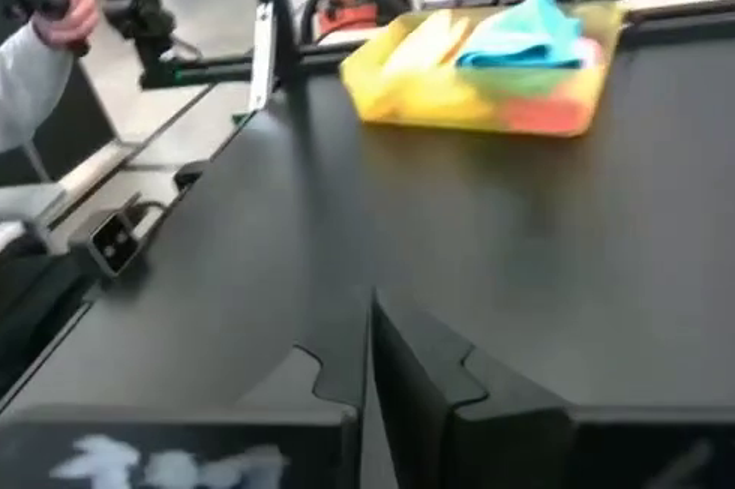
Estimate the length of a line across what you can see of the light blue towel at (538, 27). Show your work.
Real span ≈ 10.7 cm
Edges: (478, 26), (581, 28)
Apparent span = √((581 − 478)² + (28 − 26)²) = 103 px
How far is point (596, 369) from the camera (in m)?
0.261
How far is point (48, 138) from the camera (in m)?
2.454
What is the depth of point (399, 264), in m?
0.357
